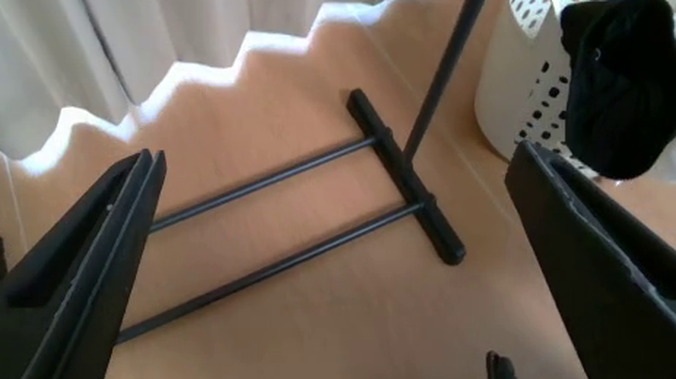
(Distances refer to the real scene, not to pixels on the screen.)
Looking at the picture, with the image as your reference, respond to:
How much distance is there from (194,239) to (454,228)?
0.48m

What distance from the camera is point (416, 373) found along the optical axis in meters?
0.79

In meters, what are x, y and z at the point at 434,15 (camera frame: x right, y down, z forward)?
(0.231, -0.423, 1.173)

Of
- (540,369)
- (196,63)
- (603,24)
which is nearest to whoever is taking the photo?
(603,24)

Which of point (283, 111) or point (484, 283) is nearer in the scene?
point (484, 283)

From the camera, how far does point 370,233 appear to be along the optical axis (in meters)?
0.89

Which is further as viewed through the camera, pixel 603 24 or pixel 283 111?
pixel 283 111

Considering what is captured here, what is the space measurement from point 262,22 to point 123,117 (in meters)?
0.35

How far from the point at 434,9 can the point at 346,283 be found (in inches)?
28.67

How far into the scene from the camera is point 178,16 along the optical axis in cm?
87.5

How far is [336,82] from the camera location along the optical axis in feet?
3.44

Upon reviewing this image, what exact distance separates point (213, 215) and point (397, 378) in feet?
1.39

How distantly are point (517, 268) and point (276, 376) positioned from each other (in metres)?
0.46

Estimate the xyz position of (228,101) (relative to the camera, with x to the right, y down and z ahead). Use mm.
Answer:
(-232, -188, 999)

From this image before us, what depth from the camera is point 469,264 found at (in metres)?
0.88

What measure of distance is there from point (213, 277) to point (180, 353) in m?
0.13

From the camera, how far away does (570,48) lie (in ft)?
2.15

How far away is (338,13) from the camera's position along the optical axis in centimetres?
113.6

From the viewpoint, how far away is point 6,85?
76.3 centimetres

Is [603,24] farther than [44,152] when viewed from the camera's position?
No

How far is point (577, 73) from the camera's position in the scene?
0.66 meters

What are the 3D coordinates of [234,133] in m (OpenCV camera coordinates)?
(-0.211, -0.115, 0.962)

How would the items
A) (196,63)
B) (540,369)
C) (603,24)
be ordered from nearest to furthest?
(603,24), (540,369), (196,63)
